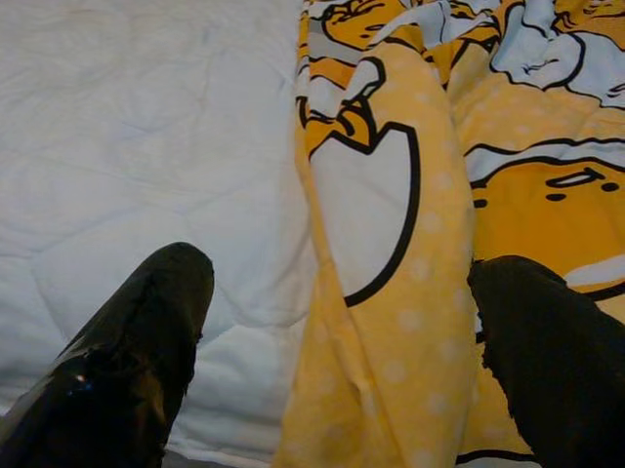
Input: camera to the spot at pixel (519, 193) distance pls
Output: 0.276 metres
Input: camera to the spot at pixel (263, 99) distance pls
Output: 0.390 metres
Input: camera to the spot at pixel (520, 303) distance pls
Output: 0.084 metres
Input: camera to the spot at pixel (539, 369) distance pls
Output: 0.074 metres
